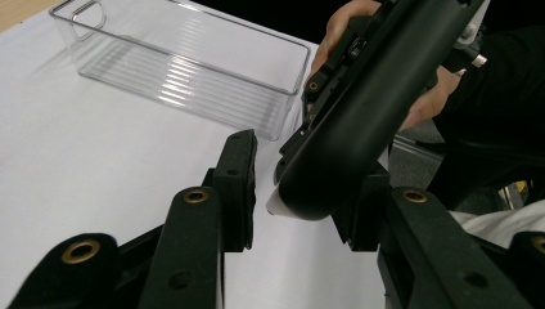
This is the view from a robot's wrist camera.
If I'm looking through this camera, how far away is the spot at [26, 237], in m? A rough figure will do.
0.22 m.

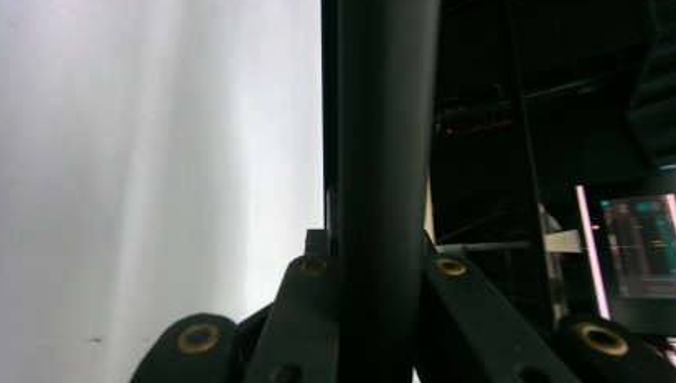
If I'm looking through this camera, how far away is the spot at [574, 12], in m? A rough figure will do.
1.42 m.

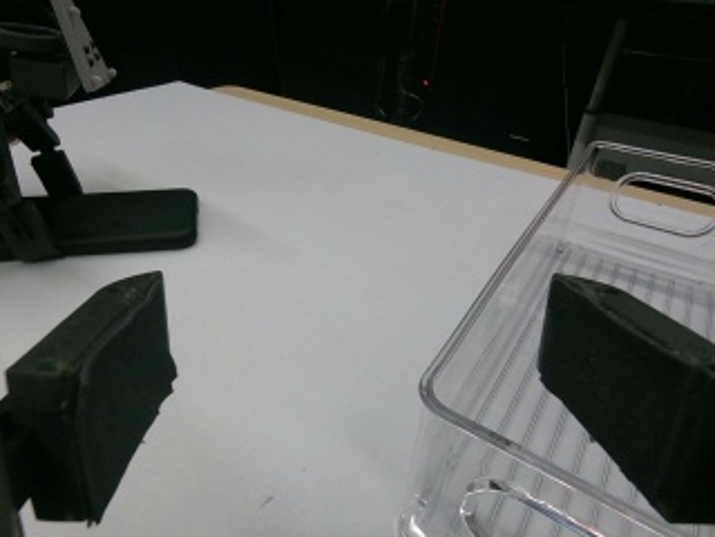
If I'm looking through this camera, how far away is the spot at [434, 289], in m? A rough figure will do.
0.30 m.

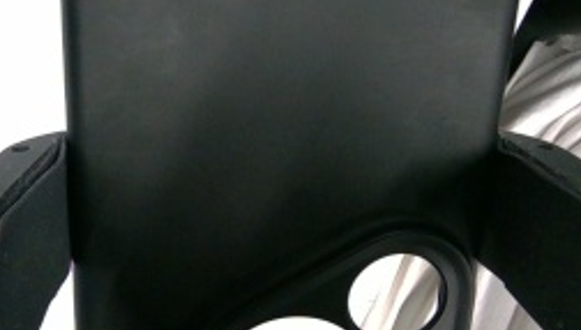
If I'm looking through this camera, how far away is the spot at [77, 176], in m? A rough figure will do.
0.08 m.

